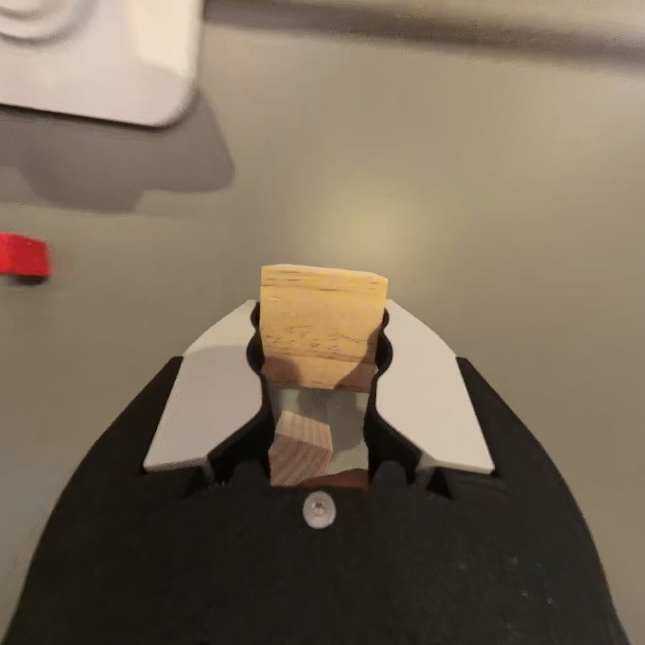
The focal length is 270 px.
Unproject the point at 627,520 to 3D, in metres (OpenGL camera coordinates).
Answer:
(0.252, -0.164, -0.224)

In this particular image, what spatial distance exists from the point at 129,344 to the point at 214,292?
0.245ft

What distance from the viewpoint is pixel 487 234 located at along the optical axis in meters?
0.21

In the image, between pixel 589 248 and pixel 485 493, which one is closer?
pixel 485 493

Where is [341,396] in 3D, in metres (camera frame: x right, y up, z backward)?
(0.015, -0.058, -0.212)

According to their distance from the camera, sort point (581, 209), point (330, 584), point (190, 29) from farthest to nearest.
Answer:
point (581, 209) → point (190, 29) → point (330, 584)

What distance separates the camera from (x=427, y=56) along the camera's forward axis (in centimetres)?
19.9

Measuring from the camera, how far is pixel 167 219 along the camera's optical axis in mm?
199

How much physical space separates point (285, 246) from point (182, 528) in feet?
0.60

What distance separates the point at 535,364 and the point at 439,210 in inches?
5.66

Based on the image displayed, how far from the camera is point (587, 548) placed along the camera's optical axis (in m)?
0.05

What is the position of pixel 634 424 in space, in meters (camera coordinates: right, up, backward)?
(0.254, -0.083, -0.220)

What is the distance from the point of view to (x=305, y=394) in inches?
8.28

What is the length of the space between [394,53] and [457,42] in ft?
0.16

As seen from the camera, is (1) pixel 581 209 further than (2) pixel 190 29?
Yes

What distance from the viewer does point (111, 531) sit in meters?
0.05

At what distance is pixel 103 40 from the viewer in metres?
0.19

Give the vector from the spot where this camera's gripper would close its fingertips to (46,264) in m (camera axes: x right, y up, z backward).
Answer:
(-0.199, 0.032, -0.052)

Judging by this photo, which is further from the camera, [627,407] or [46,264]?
[627,407]

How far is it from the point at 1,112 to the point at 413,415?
326mm

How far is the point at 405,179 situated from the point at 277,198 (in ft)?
0.32

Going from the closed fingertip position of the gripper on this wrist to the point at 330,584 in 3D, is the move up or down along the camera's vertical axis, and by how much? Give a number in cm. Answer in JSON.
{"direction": "down", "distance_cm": 4.9}

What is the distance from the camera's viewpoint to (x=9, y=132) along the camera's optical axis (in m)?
0.19

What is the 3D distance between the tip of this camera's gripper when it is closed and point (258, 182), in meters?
0.12

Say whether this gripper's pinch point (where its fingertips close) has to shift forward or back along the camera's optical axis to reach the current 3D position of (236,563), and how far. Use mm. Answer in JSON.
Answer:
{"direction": "back", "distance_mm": 101}

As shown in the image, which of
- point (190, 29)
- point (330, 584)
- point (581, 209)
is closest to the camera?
point (330, 584)

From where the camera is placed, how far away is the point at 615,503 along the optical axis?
223 millimetres
